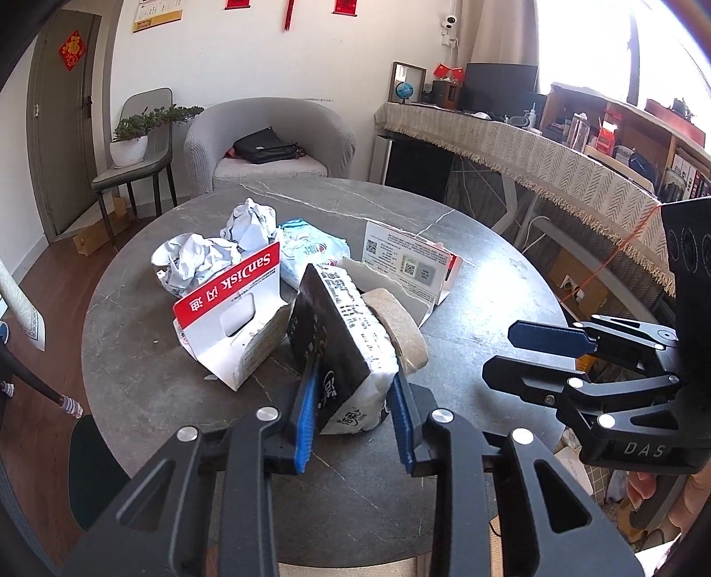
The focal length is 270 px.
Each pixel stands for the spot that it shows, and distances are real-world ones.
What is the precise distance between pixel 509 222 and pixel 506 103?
0.683 m

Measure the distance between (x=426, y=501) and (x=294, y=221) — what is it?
24.2 cm

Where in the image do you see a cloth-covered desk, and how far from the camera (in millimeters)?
(555,150), 550 millimeters

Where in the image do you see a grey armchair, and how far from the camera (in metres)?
(311,131), 1.140 metres

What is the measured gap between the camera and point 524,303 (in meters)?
0.229

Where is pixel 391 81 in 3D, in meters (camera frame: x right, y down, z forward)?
(0.243, -1.340, 1.320)

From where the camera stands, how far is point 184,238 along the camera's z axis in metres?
0.213

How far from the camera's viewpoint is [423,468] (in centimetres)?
6.4

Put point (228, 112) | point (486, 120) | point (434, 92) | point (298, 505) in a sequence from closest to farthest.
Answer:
point (298, 505) < point (486, 120) < point (228, 112) < point (434, 92)

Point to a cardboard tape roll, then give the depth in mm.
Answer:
(400, 328), 139 mm

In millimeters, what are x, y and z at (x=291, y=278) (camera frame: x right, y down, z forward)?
(-46, -12, 200)

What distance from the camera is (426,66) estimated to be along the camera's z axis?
1.275m

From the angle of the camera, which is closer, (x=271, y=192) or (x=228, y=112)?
(x=271, y=192)

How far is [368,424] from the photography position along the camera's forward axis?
11.0cm

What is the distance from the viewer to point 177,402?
119 mm

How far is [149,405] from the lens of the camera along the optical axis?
0.370 ft

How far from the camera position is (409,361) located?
0.133 metres

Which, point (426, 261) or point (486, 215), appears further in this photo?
point (486, 215)

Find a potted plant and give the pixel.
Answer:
(133,137)

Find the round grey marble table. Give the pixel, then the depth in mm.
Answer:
(489, 275), 258 mm

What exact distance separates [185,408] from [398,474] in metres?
0.116

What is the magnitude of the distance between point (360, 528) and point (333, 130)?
47.88 inches
